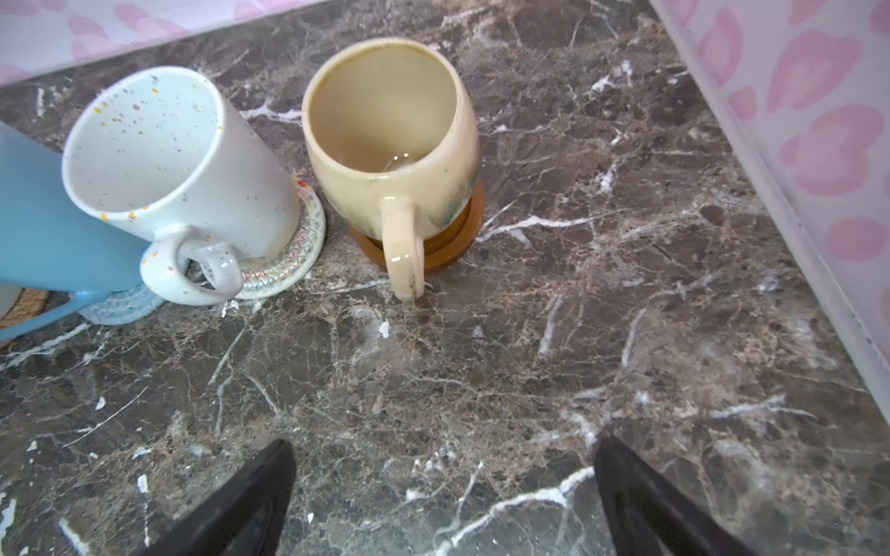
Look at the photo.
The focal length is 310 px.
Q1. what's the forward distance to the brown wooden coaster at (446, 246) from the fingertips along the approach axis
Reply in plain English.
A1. That'd be 15.4 cm.

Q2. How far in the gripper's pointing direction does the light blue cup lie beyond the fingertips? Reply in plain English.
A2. 13.3 cm ahead.

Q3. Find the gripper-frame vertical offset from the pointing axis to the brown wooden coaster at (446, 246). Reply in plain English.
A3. That's 0.3 cm up, gripper frame.

